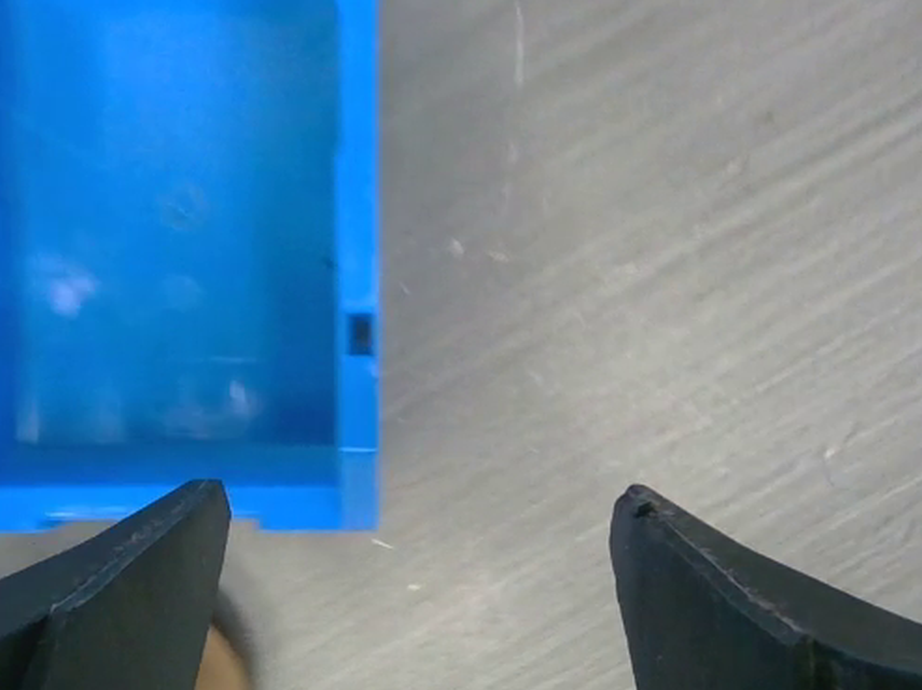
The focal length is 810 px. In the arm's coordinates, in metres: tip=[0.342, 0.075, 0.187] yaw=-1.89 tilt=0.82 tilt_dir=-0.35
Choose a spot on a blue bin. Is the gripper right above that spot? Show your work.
Blue bin: at (56, 144)
Where the gripper would land: (406, 427)
Error right in the picture ≈ -0.132 m
Error up in the picture ≈ 0.109 m
Picture right, in the arm's axes = (cos(yaw), sin(yaw)) = (cos(-1.89), sin(-1.89)) = (-0.314, -0.949)
Picture up, in the arm's axes = (-sin(yaw), cos(yaw)) = (0.949, -0.314)
Move = error right · picture right + error up · picture up = -0.132 · (-0.314, -0.949) + 0.109 · (0.949, -0.314) = (0.145, 0.091) m
Goal = tip + move = (0.342, 0.075) + (0.145, 0.091) = (0.487, 0.166) m
Distance to move = √(0.145² + 0.091²) = 0.171 m
Lined up (within 0.02 m)? 0.171 ≥ 0.02, so no
